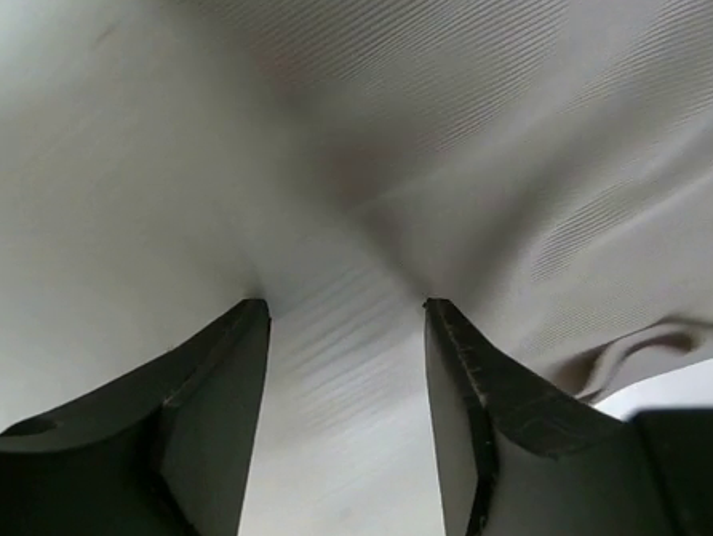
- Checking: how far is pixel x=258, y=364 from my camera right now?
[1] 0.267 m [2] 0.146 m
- [2] 0.146 m
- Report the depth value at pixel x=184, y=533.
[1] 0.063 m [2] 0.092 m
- [2] 0.092 m
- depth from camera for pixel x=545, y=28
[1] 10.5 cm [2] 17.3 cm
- [1] 10.5 cm
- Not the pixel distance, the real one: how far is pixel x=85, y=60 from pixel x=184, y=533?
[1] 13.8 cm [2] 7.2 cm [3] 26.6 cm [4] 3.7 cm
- [2] 7.2 cm
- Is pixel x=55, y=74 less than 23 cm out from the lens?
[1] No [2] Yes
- [2] Yes
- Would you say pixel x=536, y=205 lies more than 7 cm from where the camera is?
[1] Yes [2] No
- [1] Yes
